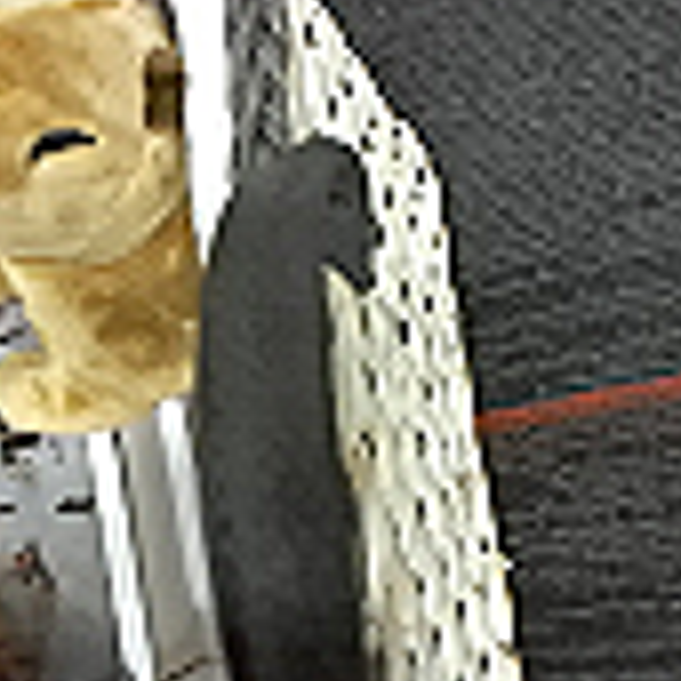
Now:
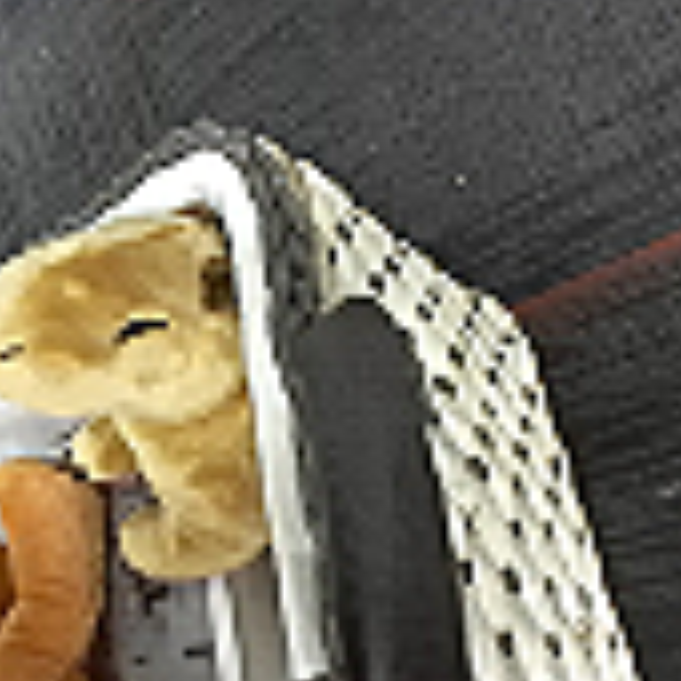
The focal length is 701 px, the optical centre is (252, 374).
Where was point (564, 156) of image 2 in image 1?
[585, 232]
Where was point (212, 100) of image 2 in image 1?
hidden
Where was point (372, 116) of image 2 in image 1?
hidden
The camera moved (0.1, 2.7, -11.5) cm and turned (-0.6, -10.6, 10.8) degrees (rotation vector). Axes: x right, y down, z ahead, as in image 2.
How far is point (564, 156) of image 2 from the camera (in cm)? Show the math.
In image 1: (585, 232)
Lens distortion: small
Without the rotation = (585, 232) rotated by (0.6, 10.6, -10.8) degrees = (723, 128)
Disparity in x = 723 - 564 = 159 px
Pixels from centre = 723 - 252 = 471 px
Depth = (focal length * move right - pixels from centre * move ahead) / disparity = (701 * 0.1 - 471 * (-11.5)) / 159 = (70.1 - (-5416.5)) / 159 = 5486.6 / 159 = 34.5 cm
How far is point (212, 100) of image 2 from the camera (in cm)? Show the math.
In image 1: hidden, so can't triangulate
Estimated depth: about 46.9 cm
